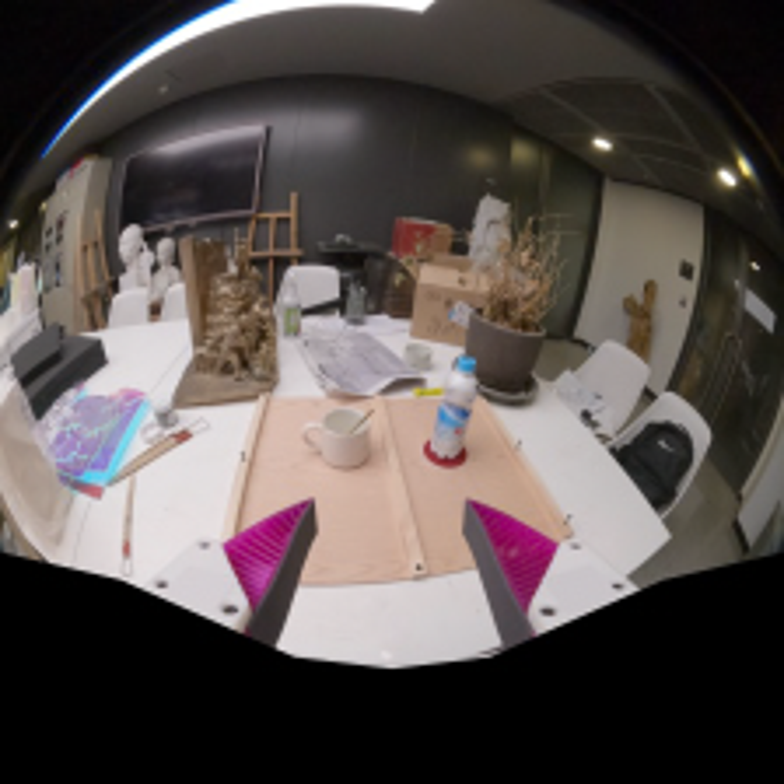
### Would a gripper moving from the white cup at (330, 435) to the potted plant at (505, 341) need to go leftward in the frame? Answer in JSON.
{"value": "no"}

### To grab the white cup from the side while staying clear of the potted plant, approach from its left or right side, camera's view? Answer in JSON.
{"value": "left"}

